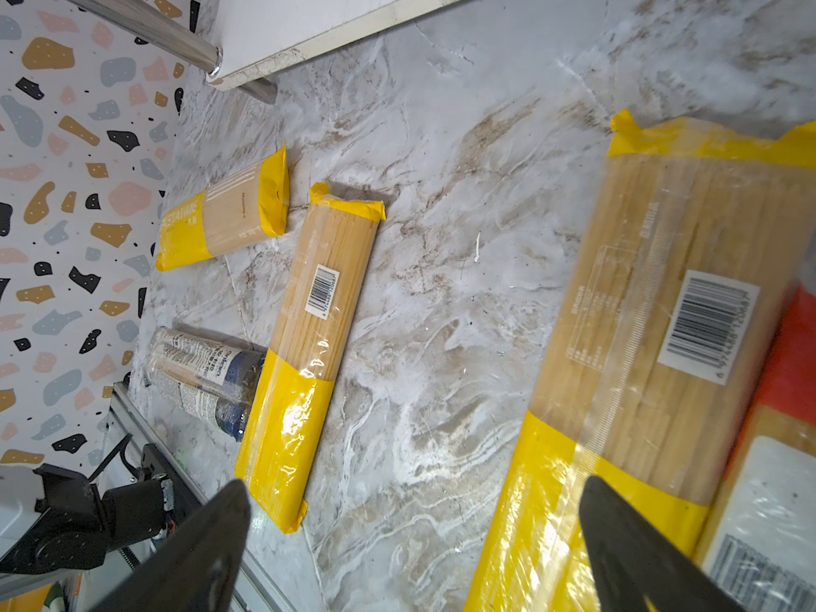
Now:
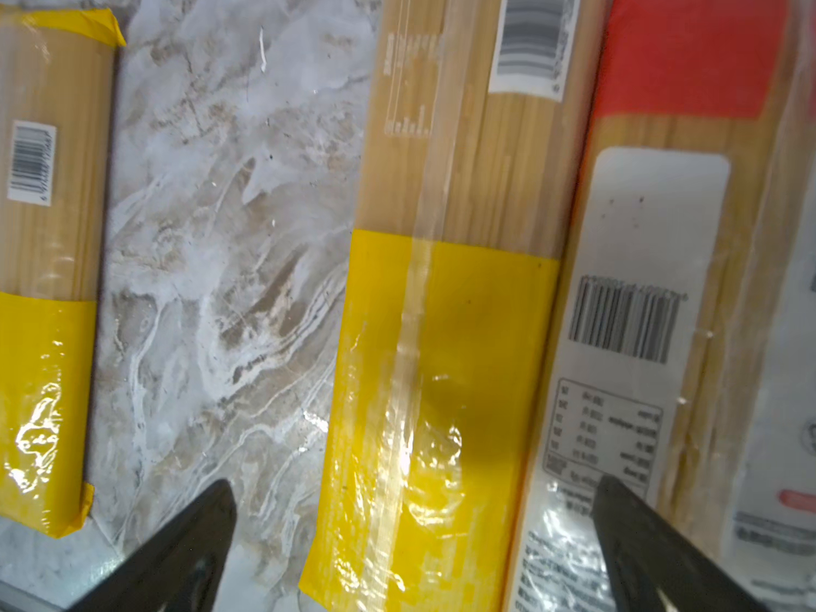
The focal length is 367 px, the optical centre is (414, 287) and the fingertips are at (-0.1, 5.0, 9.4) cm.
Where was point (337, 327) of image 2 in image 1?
[500, 470]
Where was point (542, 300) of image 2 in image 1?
[686, 535]
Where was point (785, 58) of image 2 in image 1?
out of view
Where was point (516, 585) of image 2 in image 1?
out of view
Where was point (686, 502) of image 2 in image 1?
out of view
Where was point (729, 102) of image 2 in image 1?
out of view
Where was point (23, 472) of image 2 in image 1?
[277, 482]
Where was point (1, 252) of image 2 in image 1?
[294, 340]
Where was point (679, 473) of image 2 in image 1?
out of view
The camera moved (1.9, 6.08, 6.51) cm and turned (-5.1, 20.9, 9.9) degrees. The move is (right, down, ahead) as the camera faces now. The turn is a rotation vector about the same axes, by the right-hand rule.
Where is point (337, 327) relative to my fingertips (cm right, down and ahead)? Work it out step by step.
Match in image 1: (500, 470)
Lens distortion: small, but non-square pixels can throw off triangulation
Estimated depth ≈ 17.0 cm
Right of the camera = (x − centre x) × depth / focal length = (337 − 414) × 17.0 / 367 = -3.6 cm
Down from the camera = (y − centre y) × depth / focal length = (327 − 287) × 17.0 / 367 = 1.9 cm
From the fingertips = (right, down, depth) − fingertips = (-3.6, 1.9, 17.0) − (-0.1, 5.0, 9.4) = (-3.5, -3.1, 7.6) cm
If I closed now, would that point be between the fingertips? no
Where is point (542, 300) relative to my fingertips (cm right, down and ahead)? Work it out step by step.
Match in image 1: (686, 535)
Lens distortion: small, but non-square pixels can throw off triangulation
Estimated depth ≈ 12.4 cm
Right of the camera = (x − centre x) × depth / focal length = (542 − 414) × 12.4 / 367 = 4.3 cm
Down from the camera = (y − centre y) × depth / focal length = (300 − 287) × 12.4 / 367 = 0.4 cm
From the fingertips = (right, down, depth) − fingertips = (4.3, 0.4, 12.4) − (-0.1, 5.0, 9.4) = (4.4, -4.6, 3.0) cm
If I closed now, would that point be between the fingertips? no
